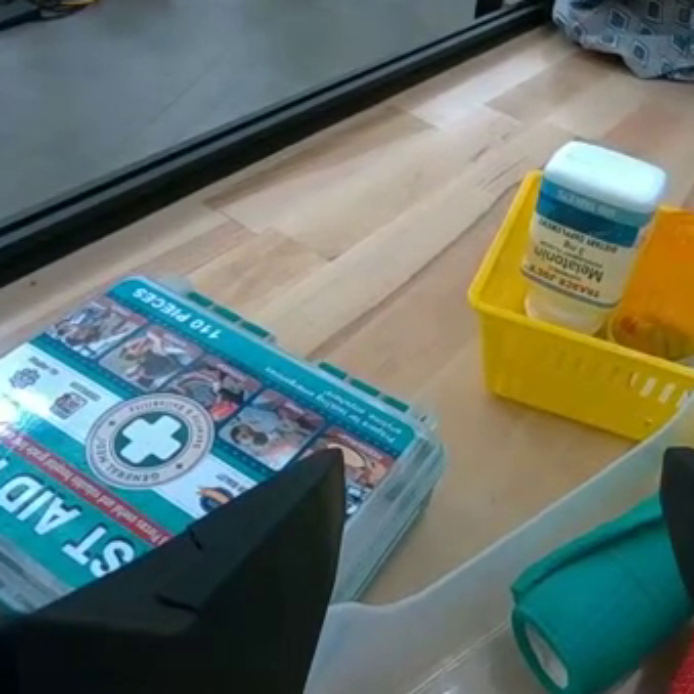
How far does the teal roll sit from the gripper fingertips?
a. 0.05 m b. 0.24 m c. 0.11 m
-> c
How far does the white bottle @ (602, 187) sit from the gripper fingertips?
a. 0.31 m b. 0.18 m
-> b
How far does the orange bottle @ (684, 269) sit from the gripper fingertips?
a. 0.22 m b. 0.13 m
-> a
How far does the small yellow basket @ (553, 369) sit from the gripper fingertips?
a. 0.08 m b. 0.02 m c. 0.04 m d. 0.16 m
-> d
